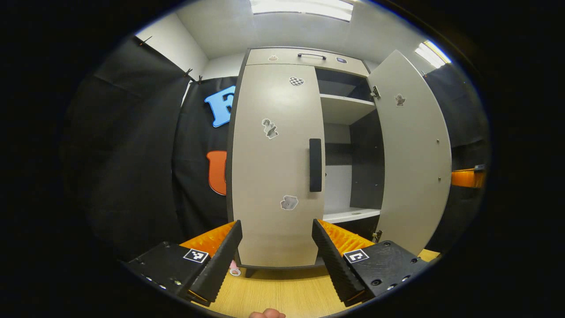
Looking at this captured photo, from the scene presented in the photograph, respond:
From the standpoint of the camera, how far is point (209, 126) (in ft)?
2.460

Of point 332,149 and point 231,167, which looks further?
point 332,149

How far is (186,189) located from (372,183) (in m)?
0.926

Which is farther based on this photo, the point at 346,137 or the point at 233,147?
the point at 346,137

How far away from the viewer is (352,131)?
23.53 inches

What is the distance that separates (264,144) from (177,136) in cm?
67.7

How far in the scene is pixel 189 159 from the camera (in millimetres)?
689

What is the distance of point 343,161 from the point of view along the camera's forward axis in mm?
623

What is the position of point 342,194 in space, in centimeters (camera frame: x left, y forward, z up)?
(-29.4, 61.9, -18.3)

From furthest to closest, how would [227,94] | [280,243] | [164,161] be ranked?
[227,94] → [164,161] → [280,243]

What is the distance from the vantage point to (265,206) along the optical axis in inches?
13.30

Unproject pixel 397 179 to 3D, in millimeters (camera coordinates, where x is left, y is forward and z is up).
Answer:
(-343, 310, -62)

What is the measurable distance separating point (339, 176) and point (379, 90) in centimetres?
46.1

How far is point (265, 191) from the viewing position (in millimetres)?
341

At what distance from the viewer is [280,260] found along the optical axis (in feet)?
1.075

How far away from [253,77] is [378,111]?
43.3cm

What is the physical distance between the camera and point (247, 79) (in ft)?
1.180

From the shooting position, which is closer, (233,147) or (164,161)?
(233,147)

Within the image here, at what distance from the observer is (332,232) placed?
11.2cm

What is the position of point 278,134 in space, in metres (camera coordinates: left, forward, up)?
(0.008, 0.353, 0.077)

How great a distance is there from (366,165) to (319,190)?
0.323 meters

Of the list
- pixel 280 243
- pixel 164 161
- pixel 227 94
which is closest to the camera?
pixel 280 243

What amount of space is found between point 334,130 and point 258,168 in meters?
0.459
